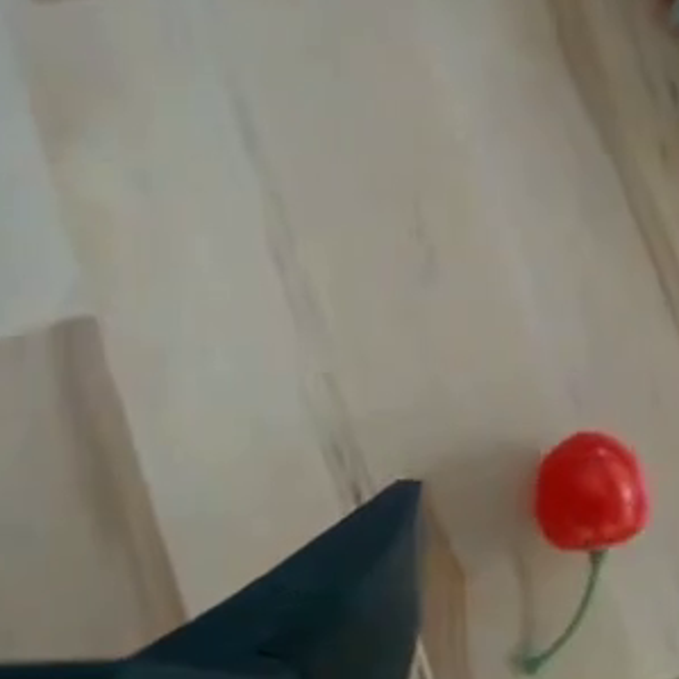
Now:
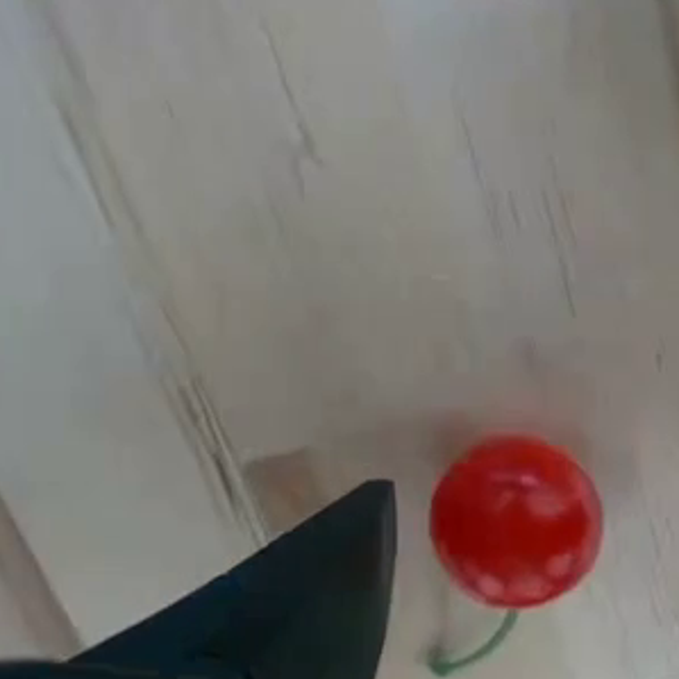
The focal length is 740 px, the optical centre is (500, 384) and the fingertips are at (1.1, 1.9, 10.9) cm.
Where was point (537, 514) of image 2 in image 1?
[613, 472]
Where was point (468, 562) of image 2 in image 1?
[567, 519]
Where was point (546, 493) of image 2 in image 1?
[615, 464]
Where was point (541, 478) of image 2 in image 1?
[611, 450]
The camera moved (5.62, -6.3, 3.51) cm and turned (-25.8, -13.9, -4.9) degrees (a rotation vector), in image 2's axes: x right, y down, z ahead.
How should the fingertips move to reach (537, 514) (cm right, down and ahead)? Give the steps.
Same point in image 1: (613, 472)
Lens distortion: small
Corrected for the turn = (613, 472) rotated by (25.8, 13.9, 4.9) degrees = (828, 141)
Disparity in y = 141 - 514 = -373 px
Pixels from centre = 141 - 384 = -243 px
Depth = (focal length * move down - pixels from centre * move ahead) / disparity = (740 * (-6.3) - (-243) * 3.51) / (-373) = (-4662 - (-852.93)) / (-373) = -3809.07 / (-373) = 10.2 cm
Right of the camera = (x - centre x) * depth / focal length = (537 - 500) * 10.2 / 740 = 0.5 cm
Down from the camera = (y - centre y) * depth / focal length = (514 - 384) * 10.2 / 740 = 1.8 cm
From the fingertips = (right, down, depth) - fingertips = (0.5, 1.8, 10.2) - (1.1, 1.9, 10.9) = (-0.6, -0.1, -0.7) cm
Between the fingers? yes
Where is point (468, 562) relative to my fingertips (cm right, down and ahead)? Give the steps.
Same point in image 1: (567, 519)
Lens distortion: small
Corrected for the turn = (567, 519) rotated by (25.8, 13.9, 4.9) degrees = (764, 190)
Disparity in y = 190 - 562 = -372 px
Pixels from centre = 190 - 384 = -194 px
Depth = (focal length * move down - pixels from centre * move ahead) / disparity = (740 * (-6.3) - (-194) * 3.51) / (-372) = (-4662 - (-680.94)) / (-372) = -3981.06 / (-372) = 10.7 cm
Right of the camera = (x - centre x) * depth / focal length = (468 - 500) * 10.7 / 740 = -0.5 cm
Down from the camera = (y - centre y) * depth / focal length = (562 - 384) * 10.7 / 740 = 2.6 cm
From the fingertips = (right, down, depth) - fingertips = (-0.5, 2.6, 10.7) - (1.1, 1.9, 10.9) = (-1.6, 0.7, -0.2) cm
Between the fingers? yes
